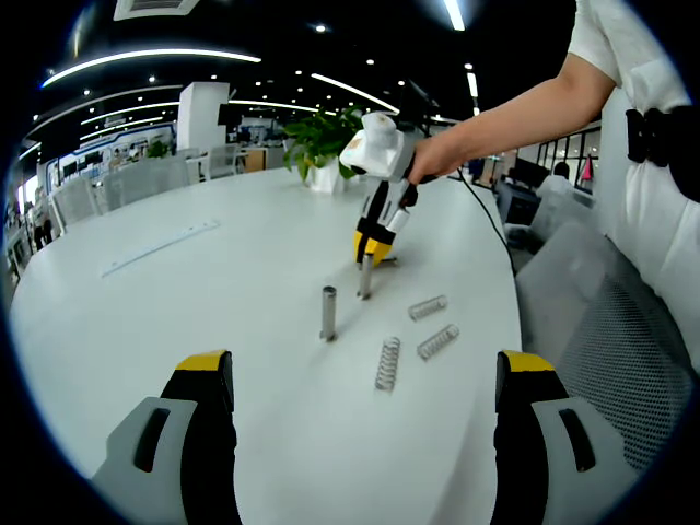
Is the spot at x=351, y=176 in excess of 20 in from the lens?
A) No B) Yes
B

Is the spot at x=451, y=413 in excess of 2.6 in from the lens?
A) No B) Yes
B

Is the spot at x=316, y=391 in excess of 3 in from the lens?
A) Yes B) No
A

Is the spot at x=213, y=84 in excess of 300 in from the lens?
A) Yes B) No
B

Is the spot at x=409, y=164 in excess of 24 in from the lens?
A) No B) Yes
A

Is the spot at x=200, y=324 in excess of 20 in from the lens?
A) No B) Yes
A

